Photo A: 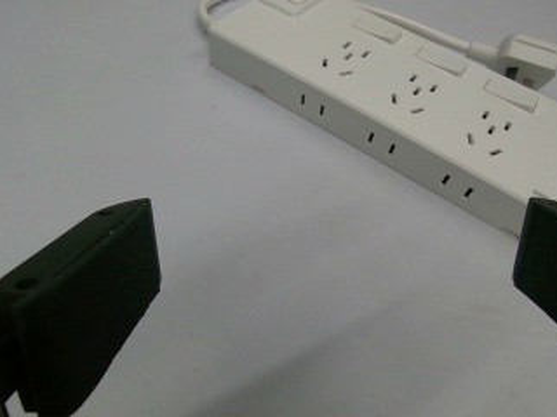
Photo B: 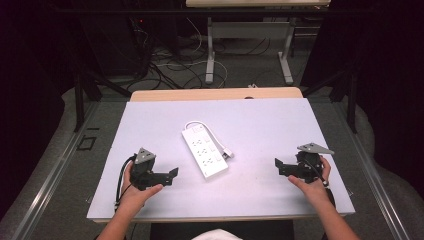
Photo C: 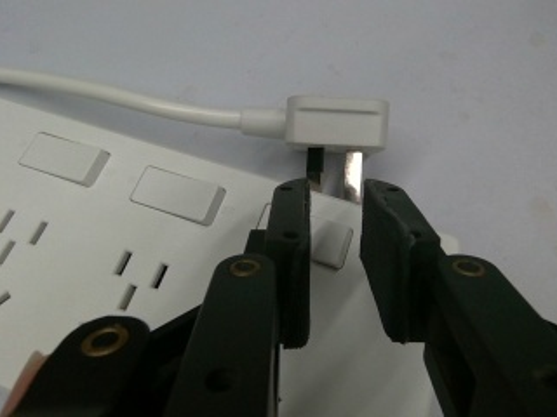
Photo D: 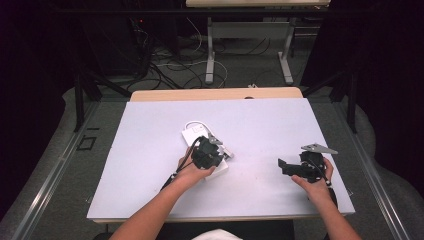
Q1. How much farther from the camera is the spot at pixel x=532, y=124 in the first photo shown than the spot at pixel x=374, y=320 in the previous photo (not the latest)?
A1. 82 millimetres

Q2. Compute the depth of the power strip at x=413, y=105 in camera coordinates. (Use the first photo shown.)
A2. about 194 millimetres

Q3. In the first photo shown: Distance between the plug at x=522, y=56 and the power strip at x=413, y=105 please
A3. about 86 millimetres

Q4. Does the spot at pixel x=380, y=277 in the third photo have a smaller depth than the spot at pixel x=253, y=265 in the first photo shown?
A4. yes

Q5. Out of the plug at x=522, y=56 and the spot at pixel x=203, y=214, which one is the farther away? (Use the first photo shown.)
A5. the plug at x=522, y=56

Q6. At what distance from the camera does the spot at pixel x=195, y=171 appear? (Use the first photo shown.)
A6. about 195 millimetres

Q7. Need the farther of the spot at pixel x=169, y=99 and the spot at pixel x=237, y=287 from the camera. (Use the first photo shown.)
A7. the spot at pixel x=169, y=99

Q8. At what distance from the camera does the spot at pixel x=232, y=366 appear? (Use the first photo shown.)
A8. about 145 millimetres

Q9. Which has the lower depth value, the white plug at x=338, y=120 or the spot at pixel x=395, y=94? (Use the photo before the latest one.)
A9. the white plug at x=338, y=120

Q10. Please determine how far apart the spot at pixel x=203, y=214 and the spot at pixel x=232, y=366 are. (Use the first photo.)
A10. about 69 millimetres

